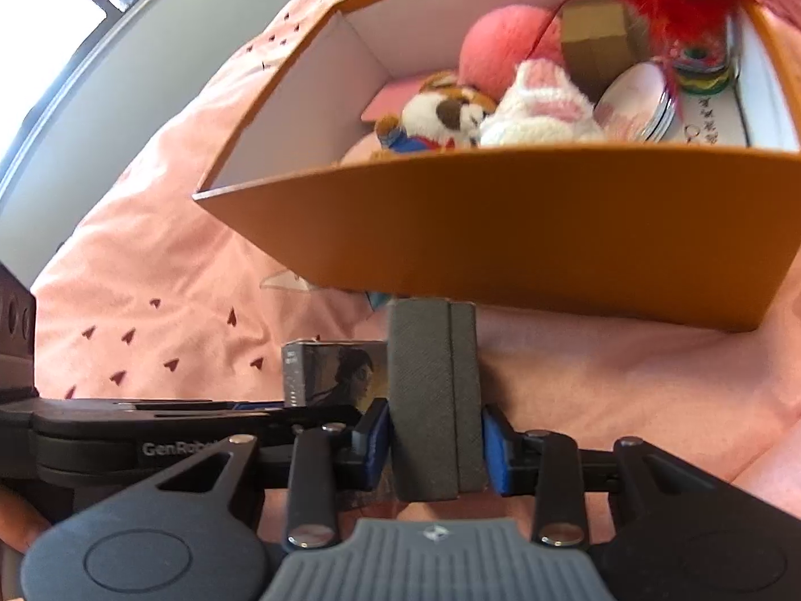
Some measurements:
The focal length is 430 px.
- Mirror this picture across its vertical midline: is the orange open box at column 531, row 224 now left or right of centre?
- Left
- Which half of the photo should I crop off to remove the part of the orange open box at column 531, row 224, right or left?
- Right
